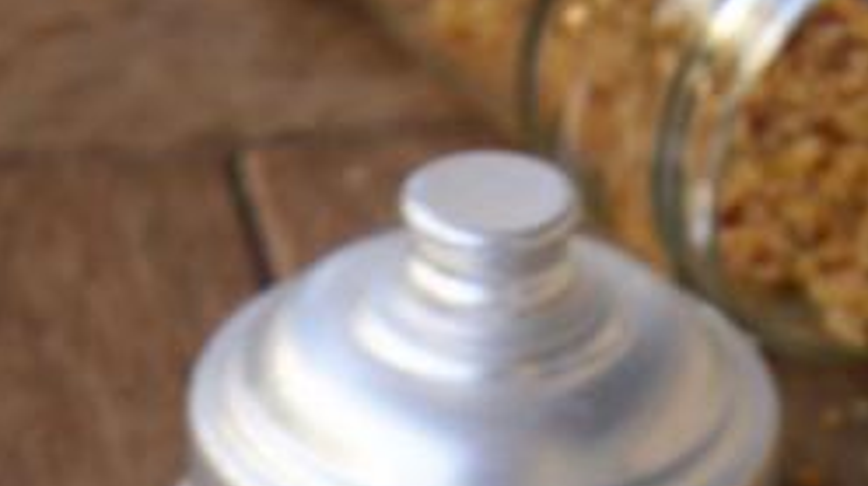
What distance is the aluminum lid from the camera at?
31.4in.
What distance is the surface at [652, 365] from the camera at?
32.0in.
What distance is the surface at [404, 141] from the camera at?
37.6in.
